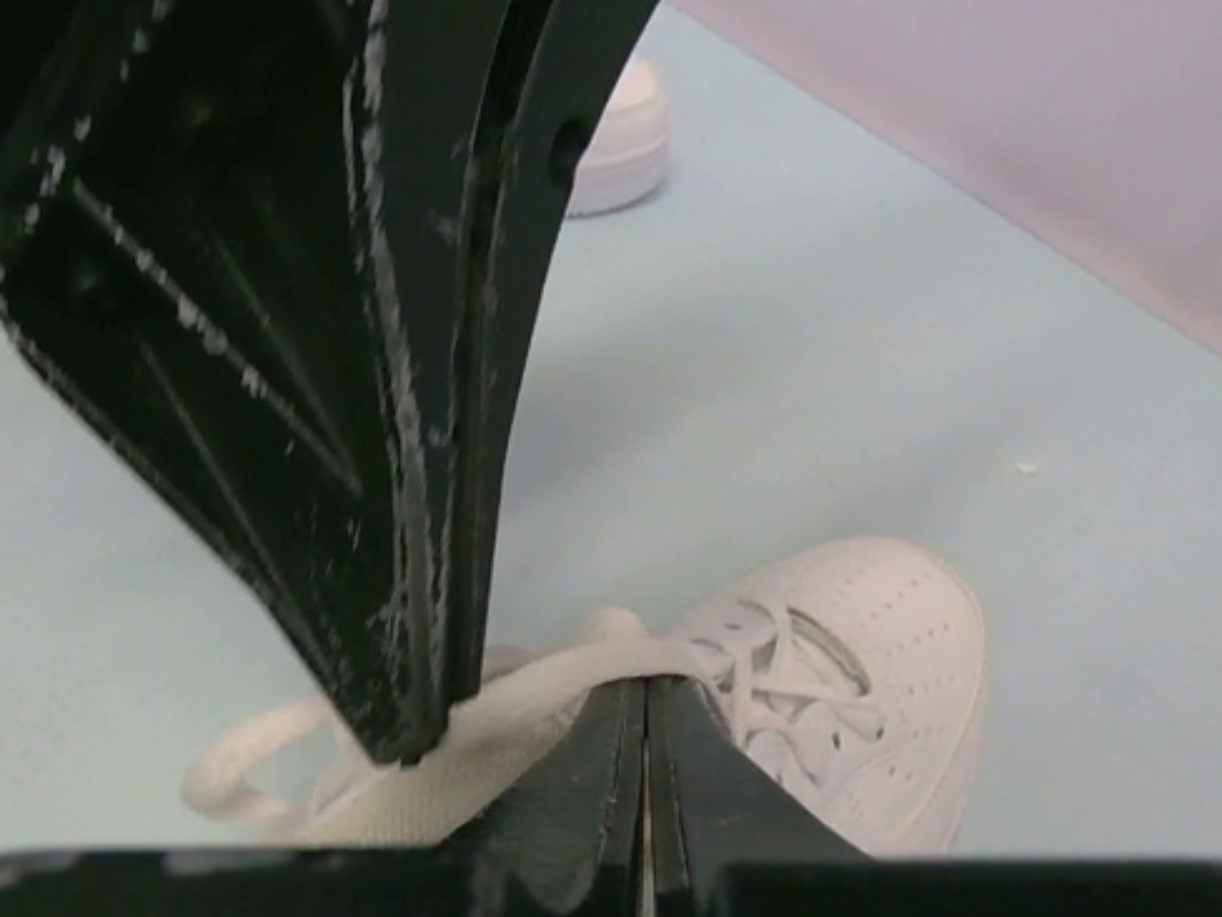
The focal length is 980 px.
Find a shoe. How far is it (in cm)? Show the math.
Position in the image: (622, 169)
Opposite edges: (603, 211), (660, 88)
Size in the image = √((660 − 603)² + (211 − 88)²) = 136 px
Actual size ≈ 6.2 cm
Distance from the camera = focal length × actual size / size in the image = 980 × 6.2 / 136 = 44.7 cm
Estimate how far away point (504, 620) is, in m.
0.308
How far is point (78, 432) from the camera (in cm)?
32.2
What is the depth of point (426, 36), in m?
0.098
